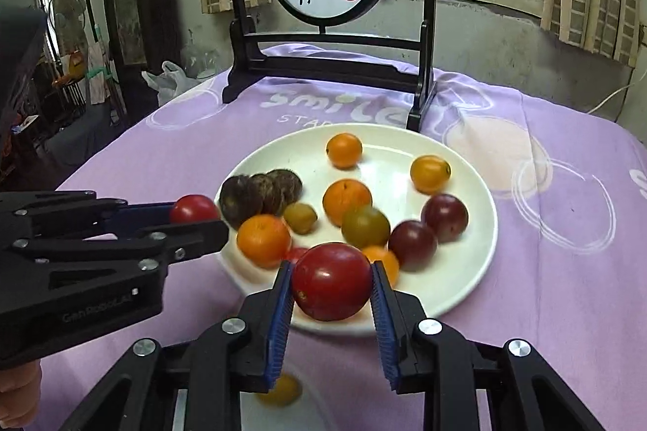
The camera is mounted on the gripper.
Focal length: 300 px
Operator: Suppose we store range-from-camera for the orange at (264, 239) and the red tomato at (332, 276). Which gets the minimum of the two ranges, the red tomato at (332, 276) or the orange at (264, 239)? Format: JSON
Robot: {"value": "the red tomato"}
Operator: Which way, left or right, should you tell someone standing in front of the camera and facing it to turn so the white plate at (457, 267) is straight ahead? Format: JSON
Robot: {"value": "left"}
